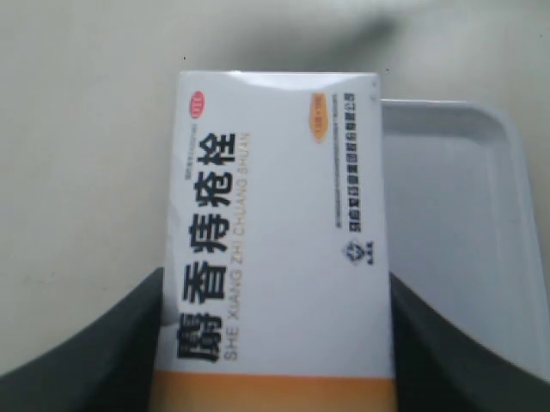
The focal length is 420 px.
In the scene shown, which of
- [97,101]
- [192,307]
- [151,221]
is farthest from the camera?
[97,101]

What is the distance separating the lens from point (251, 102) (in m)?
0.108

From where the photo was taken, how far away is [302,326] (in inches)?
3.48

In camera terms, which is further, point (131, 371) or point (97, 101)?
point (97, 101)

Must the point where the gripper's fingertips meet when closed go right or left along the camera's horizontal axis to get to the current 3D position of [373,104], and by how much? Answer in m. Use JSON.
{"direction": "right", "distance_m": 0.023}

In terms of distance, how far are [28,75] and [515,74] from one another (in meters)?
0.341

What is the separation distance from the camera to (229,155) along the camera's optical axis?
0.340 feet

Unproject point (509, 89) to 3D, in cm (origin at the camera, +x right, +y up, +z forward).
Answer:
(14.5, 6.0, 26.3)

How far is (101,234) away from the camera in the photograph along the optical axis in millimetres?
258

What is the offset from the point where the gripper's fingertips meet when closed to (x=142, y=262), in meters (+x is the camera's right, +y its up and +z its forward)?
(-0.078, -0.012, 0.127)

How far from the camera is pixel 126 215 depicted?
0.261 m

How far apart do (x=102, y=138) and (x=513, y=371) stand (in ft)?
0.906

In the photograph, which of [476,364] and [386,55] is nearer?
[476,364]

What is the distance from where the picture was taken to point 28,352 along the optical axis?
23.3cm

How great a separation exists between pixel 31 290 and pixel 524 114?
309mm

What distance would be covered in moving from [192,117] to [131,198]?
0.173 metres

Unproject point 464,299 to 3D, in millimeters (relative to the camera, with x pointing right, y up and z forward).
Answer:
(97, -57, 216)

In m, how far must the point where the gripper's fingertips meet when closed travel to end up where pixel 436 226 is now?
0.144

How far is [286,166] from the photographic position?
10.2cm

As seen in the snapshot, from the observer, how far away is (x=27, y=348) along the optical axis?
23.4cm

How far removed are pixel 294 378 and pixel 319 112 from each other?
0.062 m

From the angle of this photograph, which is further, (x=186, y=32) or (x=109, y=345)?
(x=186, y=32)

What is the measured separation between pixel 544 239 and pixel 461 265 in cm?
4.6

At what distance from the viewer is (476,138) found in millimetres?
252

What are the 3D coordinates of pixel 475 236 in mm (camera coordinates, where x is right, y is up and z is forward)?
(108, -27, 229)

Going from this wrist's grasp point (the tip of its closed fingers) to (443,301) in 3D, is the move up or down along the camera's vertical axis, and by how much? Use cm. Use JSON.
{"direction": "down", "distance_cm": 2.6}

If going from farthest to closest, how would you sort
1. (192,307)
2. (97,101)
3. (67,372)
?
(97,101) > (192,307) > (67,372)
